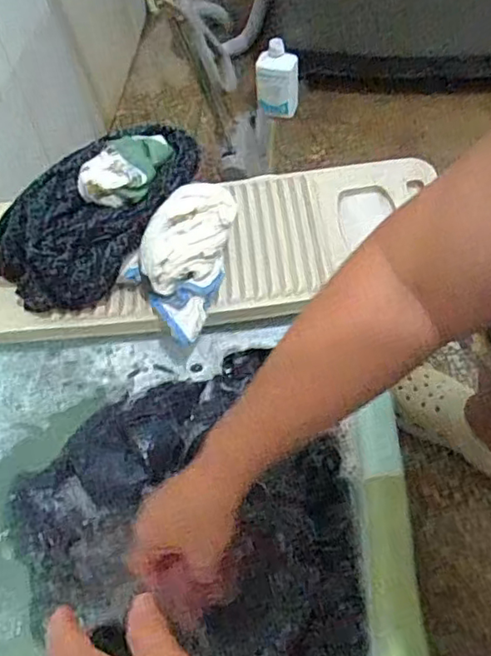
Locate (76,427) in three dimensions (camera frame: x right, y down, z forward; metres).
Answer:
(-0.187, 0.110, 0.674)

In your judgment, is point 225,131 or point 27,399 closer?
point 27,399

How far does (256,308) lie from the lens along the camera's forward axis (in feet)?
2.223

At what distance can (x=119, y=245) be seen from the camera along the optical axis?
624 millimetres

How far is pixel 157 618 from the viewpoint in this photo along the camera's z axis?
0.332 metres

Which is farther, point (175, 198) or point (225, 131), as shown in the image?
point (225, 131)

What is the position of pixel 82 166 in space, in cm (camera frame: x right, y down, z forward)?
(-16.7, -16.6, 61.4)

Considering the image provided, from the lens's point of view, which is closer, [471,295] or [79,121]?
[471,295]

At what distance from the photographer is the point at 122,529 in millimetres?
599

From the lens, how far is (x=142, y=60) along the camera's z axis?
4.564ft

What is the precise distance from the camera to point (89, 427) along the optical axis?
0.675 metres

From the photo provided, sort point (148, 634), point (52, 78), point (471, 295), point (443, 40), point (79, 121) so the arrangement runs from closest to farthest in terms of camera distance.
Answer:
1. point (148, 634)
2. point (471, 295)
3. point (443, 40)
4. point (52, 78)
5. point (79, 121)

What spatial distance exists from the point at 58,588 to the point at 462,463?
528mm

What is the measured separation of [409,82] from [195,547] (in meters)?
1.153

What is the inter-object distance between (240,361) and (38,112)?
39.36 inches

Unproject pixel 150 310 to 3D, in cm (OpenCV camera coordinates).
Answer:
(-10.8, -2.0, 68.1)

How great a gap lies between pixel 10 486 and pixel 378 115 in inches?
40.94

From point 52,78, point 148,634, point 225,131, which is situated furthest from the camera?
point 52,78

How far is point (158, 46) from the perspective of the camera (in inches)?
54.82

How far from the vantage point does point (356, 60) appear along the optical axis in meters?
1.240

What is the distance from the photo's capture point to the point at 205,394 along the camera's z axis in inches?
26.62

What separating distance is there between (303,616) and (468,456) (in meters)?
0.359

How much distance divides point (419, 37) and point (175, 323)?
3.095ft
